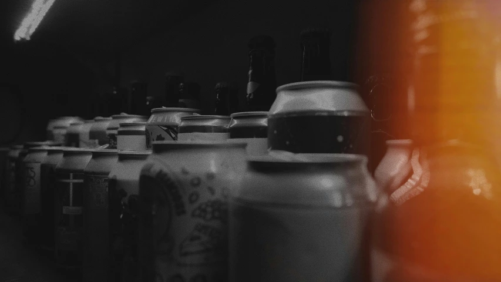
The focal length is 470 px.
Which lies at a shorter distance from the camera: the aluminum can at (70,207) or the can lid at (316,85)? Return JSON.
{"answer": "can lid"}

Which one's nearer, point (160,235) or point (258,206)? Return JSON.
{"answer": "point (258,206)"}

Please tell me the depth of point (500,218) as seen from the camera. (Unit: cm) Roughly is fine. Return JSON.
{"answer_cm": 23}

